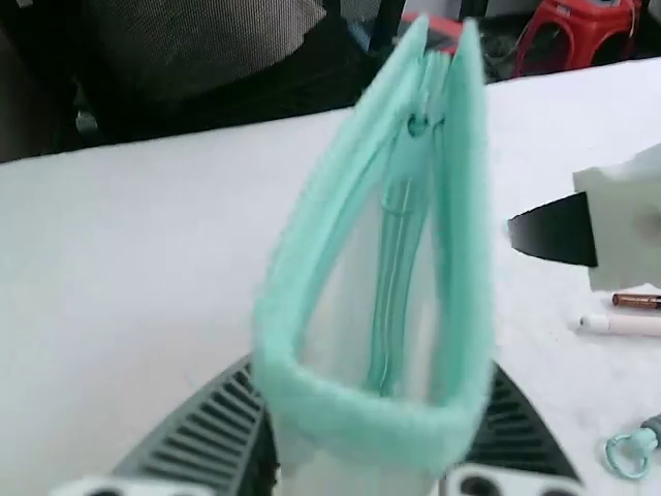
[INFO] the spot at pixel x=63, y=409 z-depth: 27.3 centimetres
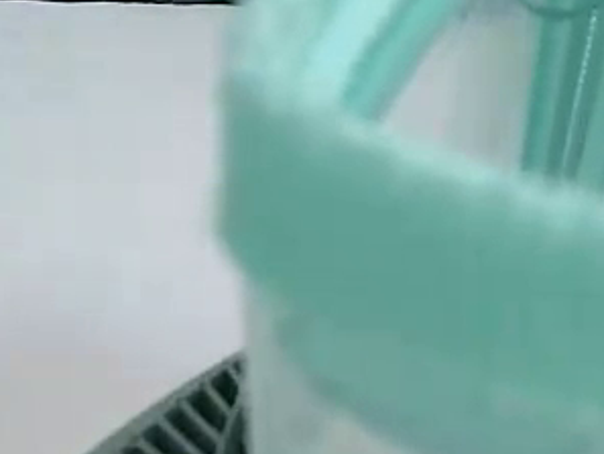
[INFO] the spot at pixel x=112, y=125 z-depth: 40.9 centimetres
